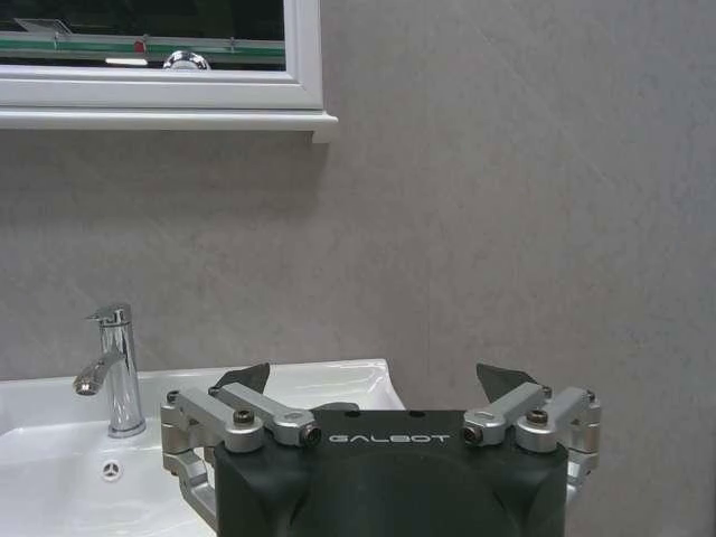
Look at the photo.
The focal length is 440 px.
> Give me the depth of the surface at column 139, row 458. Answer in inches. Roughly is fine. Leave out the unit.
23
> Tell me the distance from the camera to the surface at column 292, row 327. Answer in inches. Roughly is fine. Leave out the unit.
29
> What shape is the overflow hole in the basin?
It is round.
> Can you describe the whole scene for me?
A gripper with silver metal linkages reaches in from the bottom of the view, next to a white washbasin with a shiny tap. Behind them is a plain wall, and part of a white-framed cabinet or mirror hangs at the upper left.
> Please report the distance between the lens and the surface at column 369, row 377. Answer in inches. Roughly is fine. Leave out the unit.
28
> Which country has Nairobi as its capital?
Kenya
> how far away is the chrome tap at column 113, row 369 from the camera in this shot
Answer in inches. Roughly is fine. Leave out the unit.
24
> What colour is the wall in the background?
Grey
